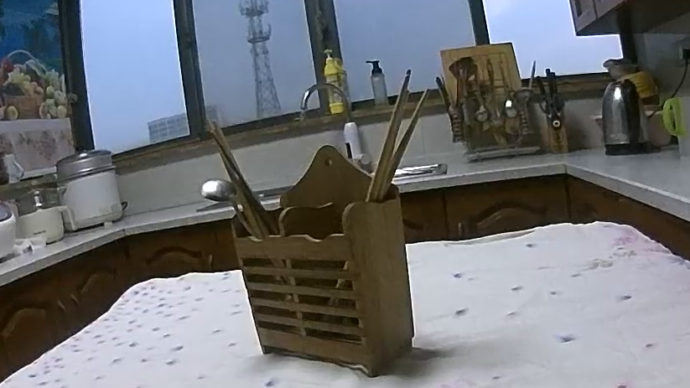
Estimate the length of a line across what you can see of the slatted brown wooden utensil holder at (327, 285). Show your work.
Real span: about 18.6 cm
Edges: (311, 165), (333, 362)
Span in the image = sqrt((333 - 311)^2 + (362 - 165)^2) = 198 px
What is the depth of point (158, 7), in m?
2.129
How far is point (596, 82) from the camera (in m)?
1.872
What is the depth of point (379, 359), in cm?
41.8
